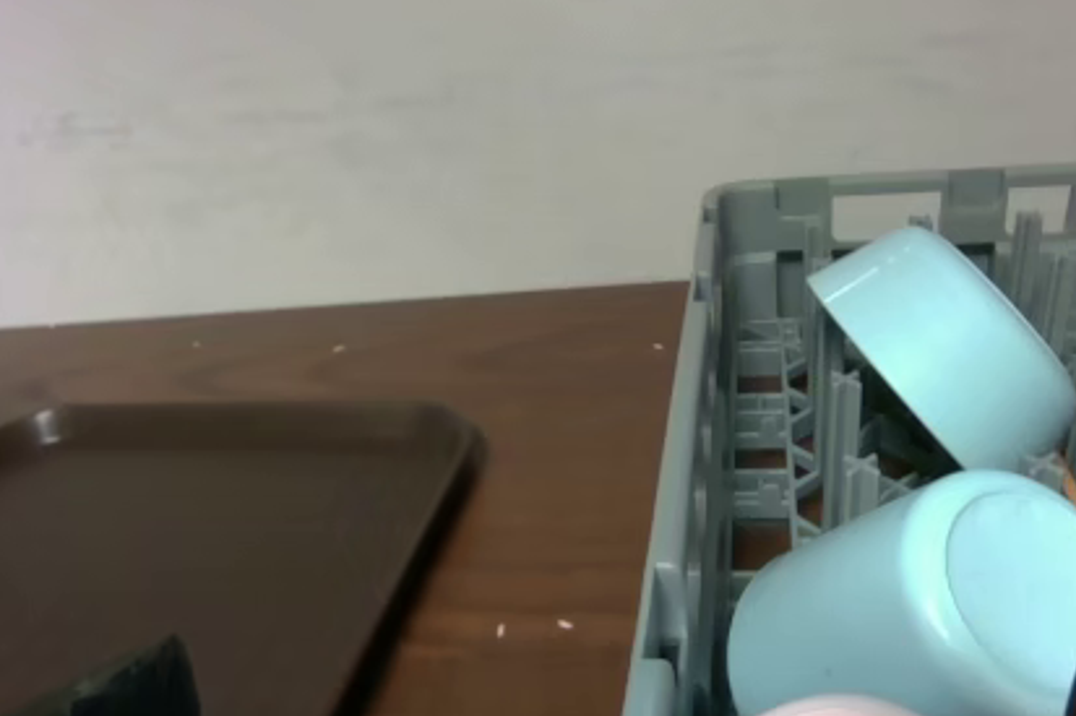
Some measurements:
what is distance of the light blue cup at <931, 324> to the camera
In cm, please. Number only. 29.0
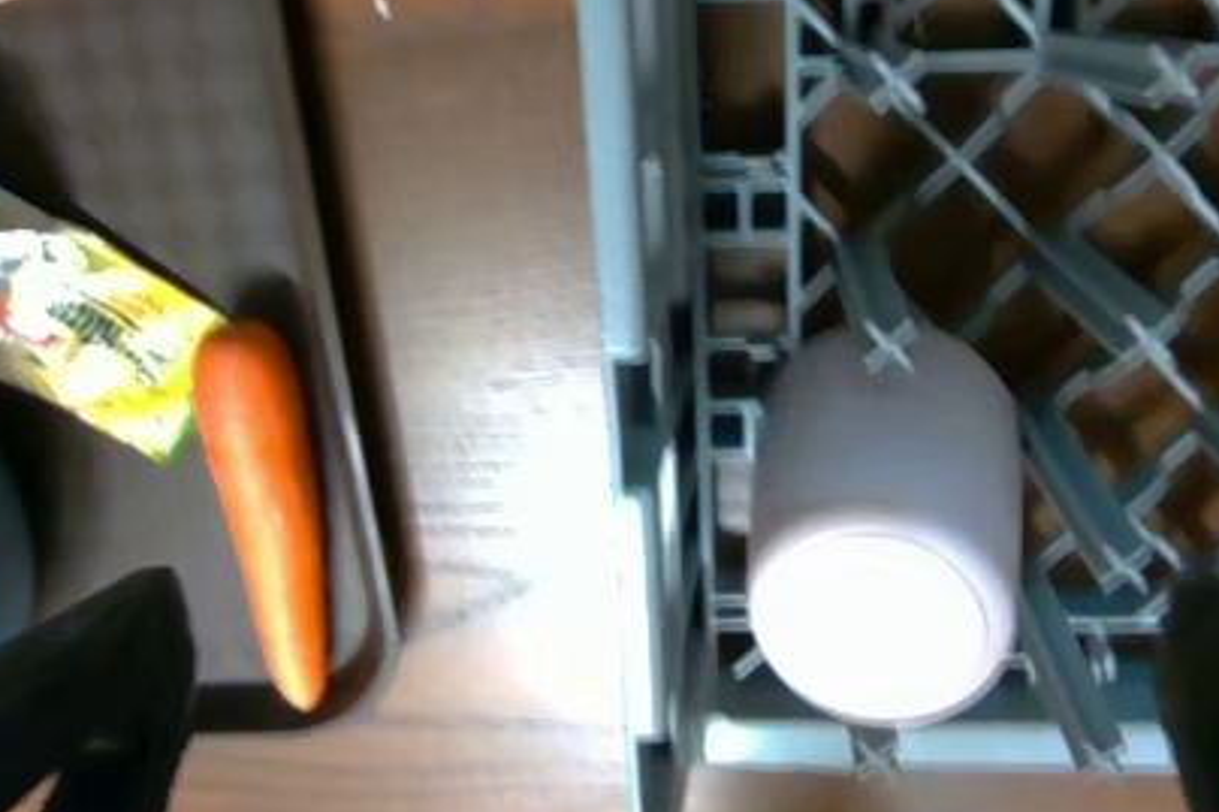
what is distance of the brown tray to the camera
In cm, please. Number only. 29.1
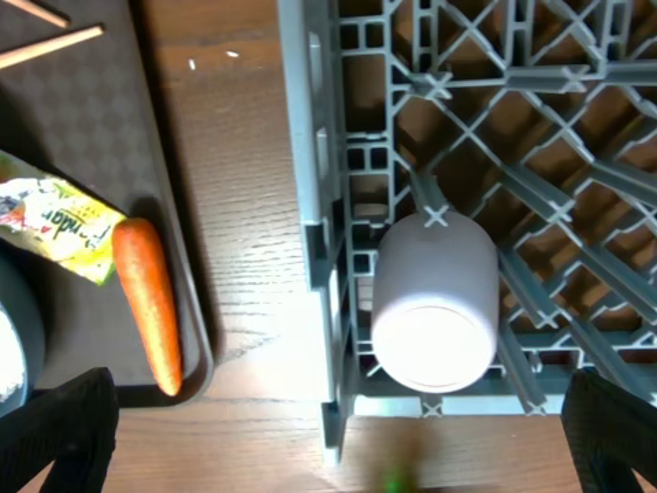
what is distance of the brown tray to the camera
In cm, please. Number only. 27.7
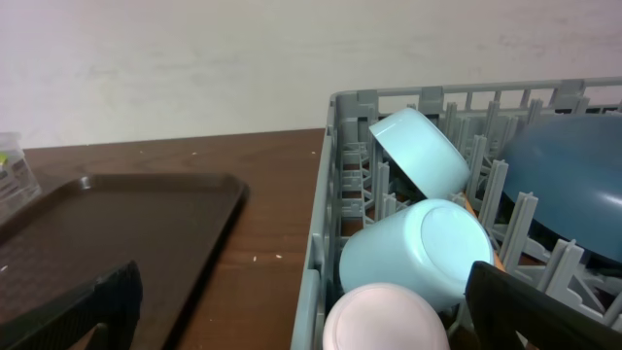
what is distance of the large blue bowl to the camera
In cm, please. Number only. 26.3
